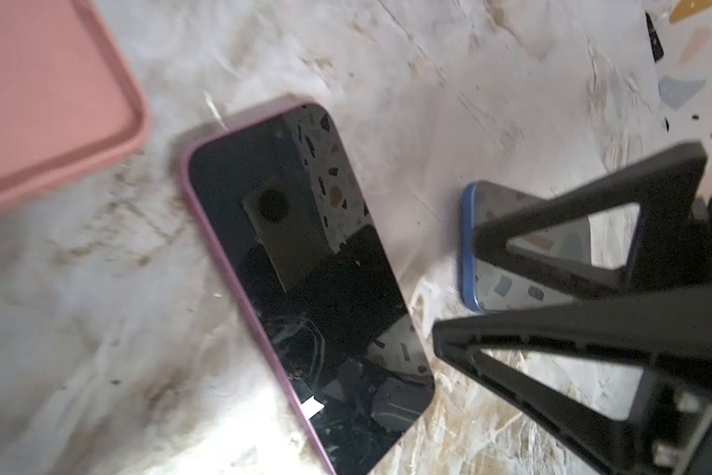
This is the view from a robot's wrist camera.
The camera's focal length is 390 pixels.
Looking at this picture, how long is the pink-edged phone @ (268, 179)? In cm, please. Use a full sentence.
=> The actual length of the pink-edged phone @ (268, 179) is close to 14.7 cm.
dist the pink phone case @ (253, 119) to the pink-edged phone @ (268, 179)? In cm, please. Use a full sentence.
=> The real-world distance between the pink phone case @ (253, 119) and the pink-edged phone @ (268, 179) is approximately 2.7 cm.
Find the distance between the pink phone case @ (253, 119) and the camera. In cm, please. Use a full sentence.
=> The pink phone case @ (253, 119) appears at a camera distance of 15.9 cm.
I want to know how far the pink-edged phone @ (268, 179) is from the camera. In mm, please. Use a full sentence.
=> In camera coordinates, the pink-edged phone @ (268, 179) has a depth of 153 mm.
